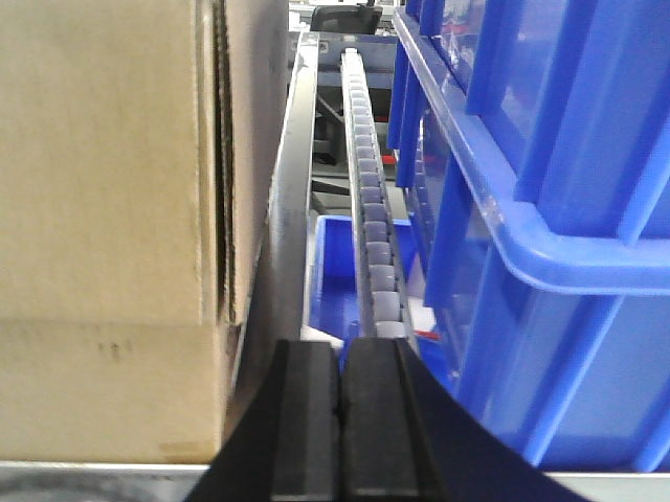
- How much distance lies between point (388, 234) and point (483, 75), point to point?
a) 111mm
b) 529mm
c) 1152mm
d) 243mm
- d
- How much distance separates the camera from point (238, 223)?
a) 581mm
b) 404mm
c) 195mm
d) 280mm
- c
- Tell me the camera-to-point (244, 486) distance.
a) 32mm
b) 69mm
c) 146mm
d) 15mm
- b
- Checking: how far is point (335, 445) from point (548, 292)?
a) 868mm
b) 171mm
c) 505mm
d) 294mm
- b
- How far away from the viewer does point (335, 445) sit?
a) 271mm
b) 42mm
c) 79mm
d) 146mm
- c
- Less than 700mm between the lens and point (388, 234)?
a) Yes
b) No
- a
